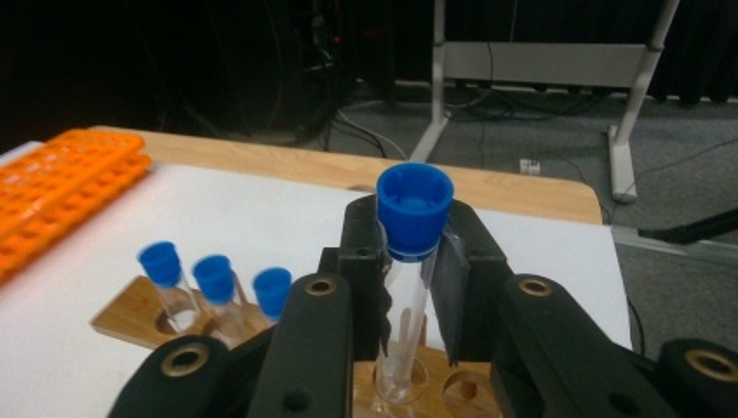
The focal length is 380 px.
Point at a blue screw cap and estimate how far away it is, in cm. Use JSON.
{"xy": [211, 270], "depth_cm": 16.4}
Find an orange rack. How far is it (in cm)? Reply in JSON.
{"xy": [65, 178], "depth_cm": 39.7}
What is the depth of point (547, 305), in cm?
6.4
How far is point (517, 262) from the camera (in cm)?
31.3
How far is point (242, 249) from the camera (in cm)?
35.5
